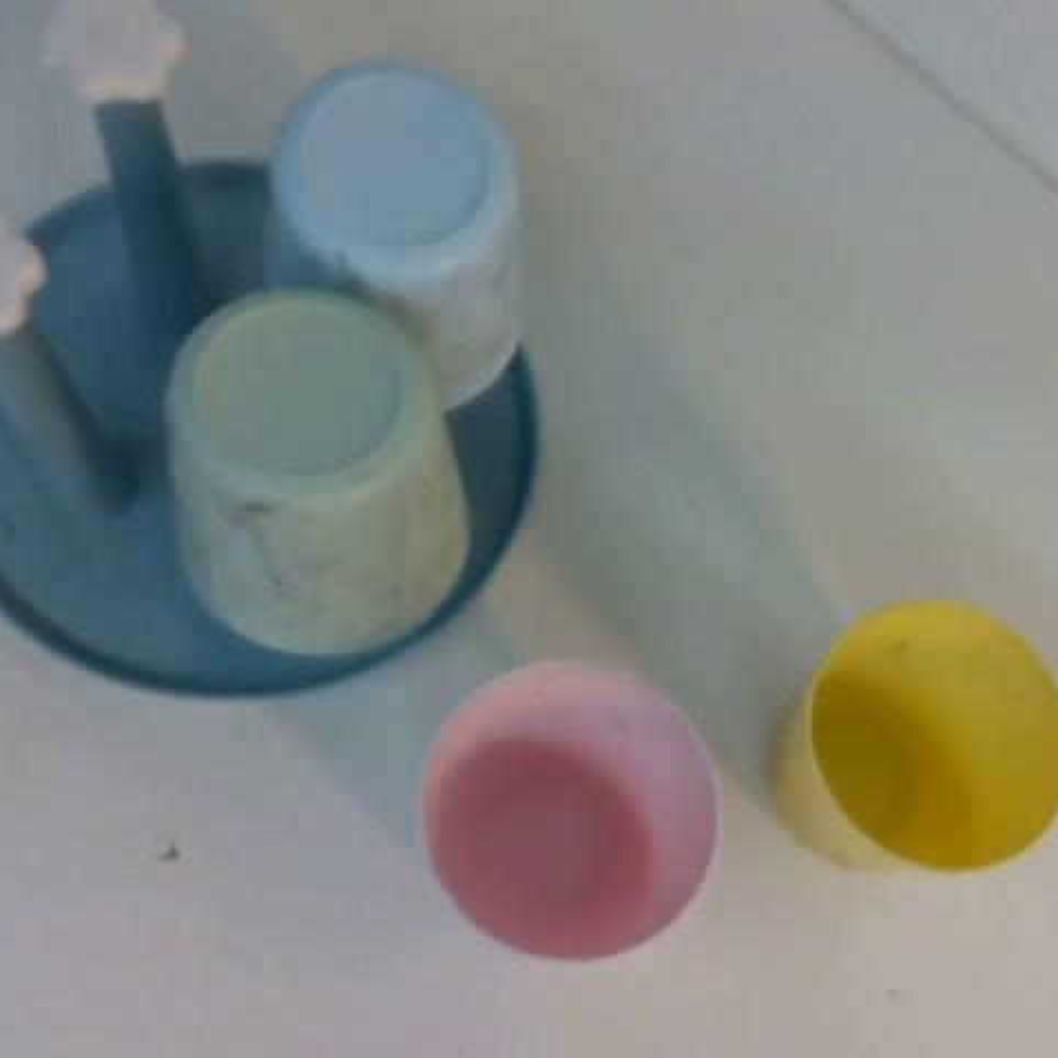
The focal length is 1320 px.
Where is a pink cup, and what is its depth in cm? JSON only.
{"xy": [567, 784], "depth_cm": 41.1}
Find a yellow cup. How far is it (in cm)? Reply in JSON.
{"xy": [926, 744], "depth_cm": 44.6}
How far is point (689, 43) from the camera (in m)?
0.536
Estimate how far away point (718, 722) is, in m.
0.445
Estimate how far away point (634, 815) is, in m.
0.396
